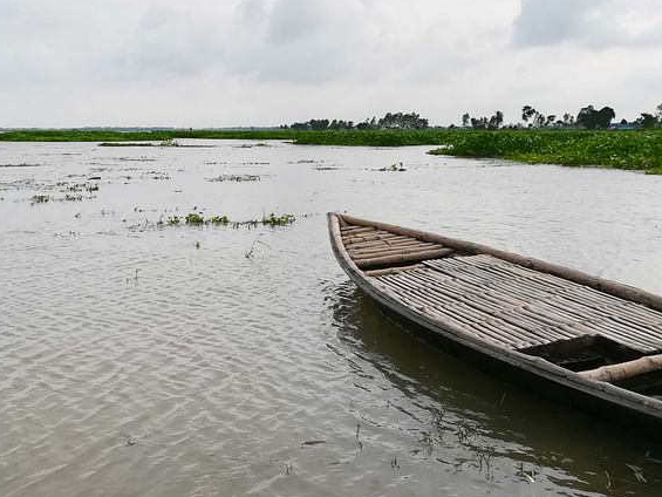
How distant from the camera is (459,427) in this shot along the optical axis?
15.4ft

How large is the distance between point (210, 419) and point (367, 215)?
36.5 ft

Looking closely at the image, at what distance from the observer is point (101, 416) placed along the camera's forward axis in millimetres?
5058

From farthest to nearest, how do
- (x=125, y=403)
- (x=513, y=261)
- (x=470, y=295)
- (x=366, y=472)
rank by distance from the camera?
1. (x=513, y=261)
2. (x=470, y=295)
3. (x=125, y=403)
4. (x=366, y=472)

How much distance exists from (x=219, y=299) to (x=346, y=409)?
3.57 m

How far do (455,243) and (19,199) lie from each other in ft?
47.9

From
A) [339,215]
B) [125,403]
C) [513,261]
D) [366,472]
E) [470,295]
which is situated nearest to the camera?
[366,472]

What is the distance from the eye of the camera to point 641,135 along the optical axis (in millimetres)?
35865

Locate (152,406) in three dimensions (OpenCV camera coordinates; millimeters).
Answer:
(-1442, 1285, 5233)

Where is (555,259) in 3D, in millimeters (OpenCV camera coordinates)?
(3658, 182, 9905)

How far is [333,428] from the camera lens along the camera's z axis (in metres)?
4.80

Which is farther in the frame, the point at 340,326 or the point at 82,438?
the point at 340,326

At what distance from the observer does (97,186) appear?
22.1 meters

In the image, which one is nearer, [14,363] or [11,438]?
[11,438]

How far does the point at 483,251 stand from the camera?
8212 mm

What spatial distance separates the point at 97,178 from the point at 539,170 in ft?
60.5

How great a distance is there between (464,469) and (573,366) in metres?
1.49

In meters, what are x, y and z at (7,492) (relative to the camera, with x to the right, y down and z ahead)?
(-2.01, 1.53, 4.09)

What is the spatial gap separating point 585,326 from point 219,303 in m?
4.62

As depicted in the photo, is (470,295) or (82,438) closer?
(82,438)

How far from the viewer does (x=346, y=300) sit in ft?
26.8

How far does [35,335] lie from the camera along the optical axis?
685 centimetres

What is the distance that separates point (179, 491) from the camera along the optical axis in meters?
4.05
